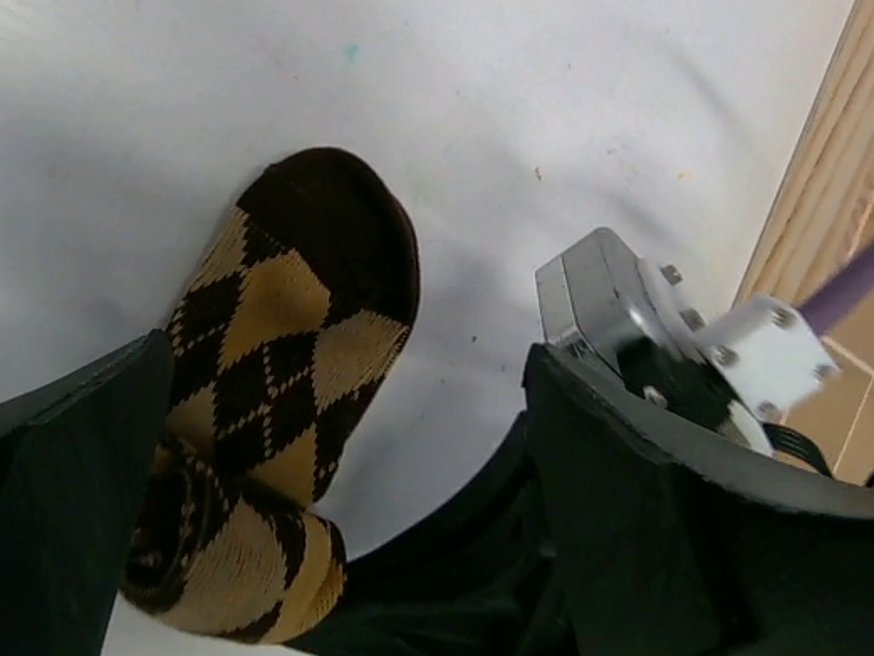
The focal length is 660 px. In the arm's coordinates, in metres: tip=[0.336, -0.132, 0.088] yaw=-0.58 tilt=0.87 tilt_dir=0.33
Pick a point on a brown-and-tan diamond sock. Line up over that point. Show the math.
Brown-and-tan diamond sock: pixel (292, 322)
Spot straight below the gripper: (233, 294)
Offset right in the picture ≈ 0.020 m
Offset up in the picture ≈ -0.012 m
Picture right, in the arm's axes = (cos(yaw), sin(yaw)) = (cos(-0.58), sin(-0.58)) = (0.836, -0.548)
Picture up, in the arm's axes = (-sin(yaw), cos(yaw)) = (0.548, 0.836)
Move = offset right * picture right + offset up * picture up = 0.020 * (0.836, -0.548) + (-0.012) * (0.548, 0.836) = (0.010, -0.021) m
Target = tip + move = (0.336, -0.132) + (0.010, -0.021) = (0.346, -0.153) m
Distance to move = sqrt(0.010^2 + (-0.021)^2) = 0.023 m
Lined up to begin with (within 0.02 m)? 0.023 >= 0.02, so no
